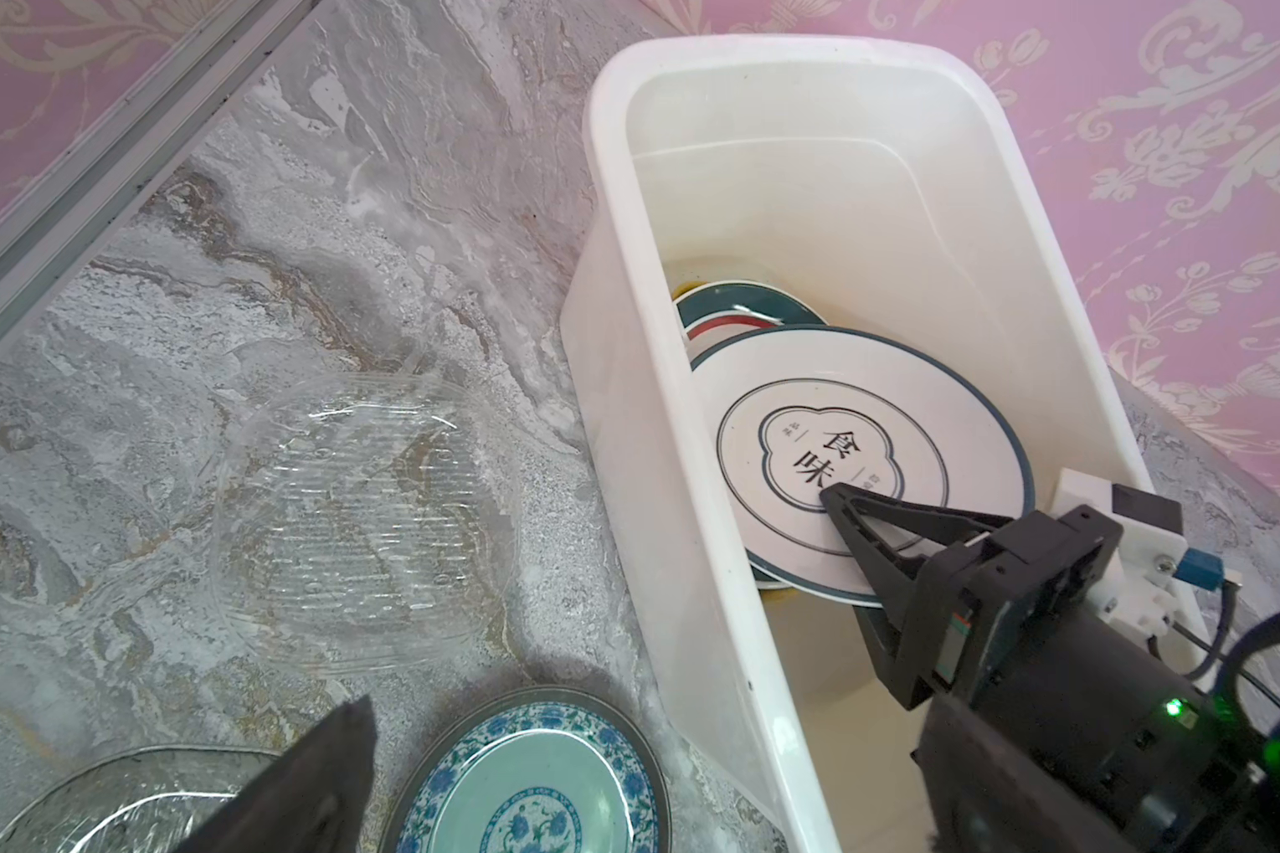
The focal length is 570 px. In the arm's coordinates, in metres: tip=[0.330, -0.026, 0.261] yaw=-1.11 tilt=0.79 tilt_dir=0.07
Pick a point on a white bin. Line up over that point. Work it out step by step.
White bin: at (813, 163)
Going straight down, the gripper lands at: (480, 616)
Error right in the picture ≈ 0.157 m
Error up in the picture ≈ 0.235 m
Picture right, in the arm's axes = (cos(yaw), sin(yaw)) = (cos(-1.11), sin(-1.11)) = (0.445, -0.896)
Picture up, in the arm's axes = (-sin(yaw), cos(yaw)) = (0.896, 0.445)
Move = error right × picture right + error up × picture up = 0.157 × (0.445, -0.896) + 0.235 × (0.896, 0.445) = (0.280, -0.036) m
Goal = tip + move = (0.330, -0.026) + (0.280, -0.036) = (0.610, -0.062) m
Length of the move = √(0.280² + (-0.036)²) = 0.282 m
Lined up to begin with (within 0.02 m)? 0.282 ≥ 0.02, so no
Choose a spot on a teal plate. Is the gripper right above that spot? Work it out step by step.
Teal plate: at (528, 826)
Going straight down, the gripper lands at: (480, 616)
Error right in the picture ≈ 0.032 m
Error up in the picture ≈ -0.101 m
Picture right, in the arm's axes = (cos(yaw), sin(yaw)) = (cos(-1.11), sin(-1.11)) = (0.445, -0.896)
Picture up, in the arm's axes = (-sin(yaw), cos(yaw)) = (0.896, 0.445)
Move = error right × picture right + error up × picture up = 0.032 × (0.445, -0.896) + (-0.101) × (0.896, 0.445) = (-0.076, -0.074) m
Goal = tip + move = (0.330, -0.026) + (-0.076, -0.074) = (0.254, -0.100) m
Length of the move = √((-0.076)² + (-0.074)²) = 0.106 m
Lined up (within 0.02 m)? 0.106 ≥ 0.02, so no
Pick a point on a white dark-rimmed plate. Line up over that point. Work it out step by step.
White dark-rimmed plate: at (830, 404)
Going straight down, the gripper lands at: (480, 616)
Error right in the picture ≈ 0.166 m
Error up in the picture ≈ 0.104 m
Picture right, in the arm's axes = (cos(yaw), sin(yaw)) = (cos(-1.11), sin(-1.11)) = (0.445, -0.896)
Picture up, in the arm's axes = (-sin(yaw), cos(yaw)) = (0.896, 0.445)
Move = error right × picture right + error up × picture up = 0.166 × (0.445, -0.896) + 0.104 × (0.896, 0.445) = (0.167, -0.102) m
Goal = tip + move = (0.330, -0.026) + (0.167, -0.102) = (0.497, -0.128) m
Length of the move = √(0.167² + (-0.102)²) = 0.196 m
Lined up to begin with (within 0.02 m)? 0.196 ≥ 0.02, so no
